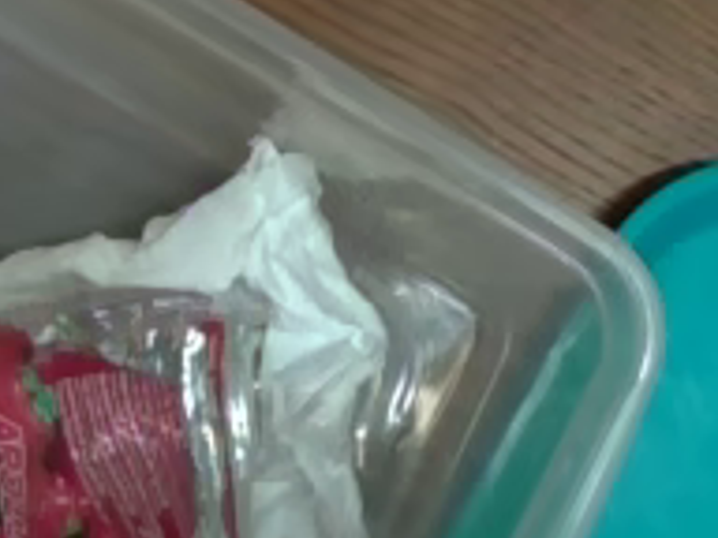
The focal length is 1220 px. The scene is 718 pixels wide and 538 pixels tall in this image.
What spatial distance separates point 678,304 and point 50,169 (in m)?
0.158

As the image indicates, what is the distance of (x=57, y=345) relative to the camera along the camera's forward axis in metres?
0.246

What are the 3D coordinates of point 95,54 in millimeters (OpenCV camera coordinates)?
(-61, -50, 301)

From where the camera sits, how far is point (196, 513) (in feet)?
0.823

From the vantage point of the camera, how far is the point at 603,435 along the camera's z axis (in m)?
0.204

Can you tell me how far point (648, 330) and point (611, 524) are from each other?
11.7 cm

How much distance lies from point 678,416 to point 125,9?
6.67 inches

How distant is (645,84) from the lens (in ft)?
1.030

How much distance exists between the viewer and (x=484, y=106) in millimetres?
311

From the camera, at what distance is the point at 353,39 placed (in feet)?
1.016

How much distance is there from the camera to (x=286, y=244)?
263mm

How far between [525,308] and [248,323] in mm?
75

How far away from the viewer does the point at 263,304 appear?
264mm

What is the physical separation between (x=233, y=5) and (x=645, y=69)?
0.343 ft

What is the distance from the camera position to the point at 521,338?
0.298 m

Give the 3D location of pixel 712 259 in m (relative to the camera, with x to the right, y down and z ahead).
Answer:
(0.092, -0.002, 0.309)

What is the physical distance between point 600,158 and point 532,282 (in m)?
0.038

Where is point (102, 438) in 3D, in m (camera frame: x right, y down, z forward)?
(-0.049, 0.034, 0.243)
